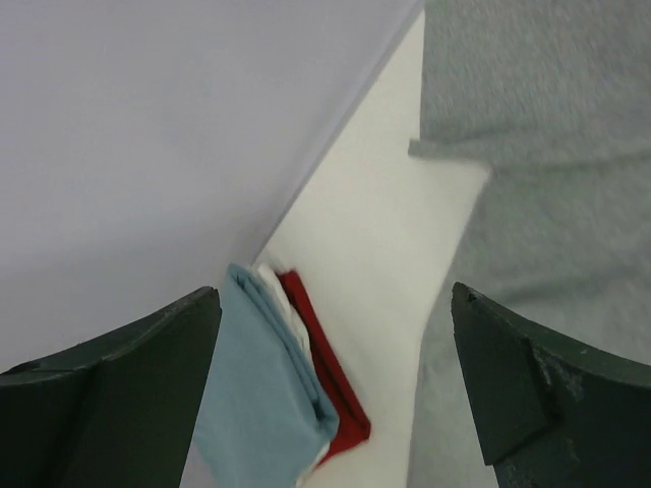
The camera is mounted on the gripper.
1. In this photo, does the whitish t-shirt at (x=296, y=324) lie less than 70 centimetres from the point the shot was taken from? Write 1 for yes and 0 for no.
1
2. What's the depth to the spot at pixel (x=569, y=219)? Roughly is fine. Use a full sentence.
Measured from the camera, the spot at pixel (x=569, y=219) is 29 centimetres away.
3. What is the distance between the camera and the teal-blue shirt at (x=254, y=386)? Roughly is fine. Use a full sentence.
In this image, the depth of the teal-blue shirt at (x=254, y=386) is roughly 45 centimetres.
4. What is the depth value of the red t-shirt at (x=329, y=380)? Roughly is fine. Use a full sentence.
Seen from the camera, the red t-shirt at (x=329, y=380) lies at a depth of 45 centimetres.
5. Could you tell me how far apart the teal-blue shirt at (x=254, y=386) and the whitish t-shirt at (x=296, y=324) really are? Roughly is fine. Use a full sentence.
The distance from the teal-blue shirt at (x=254, y=386) to the whitish t-shirt at (x=296, y=324) is 8 centimetres.
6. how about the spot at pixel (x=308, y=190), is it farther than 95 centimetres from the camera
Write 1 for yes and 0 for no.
0
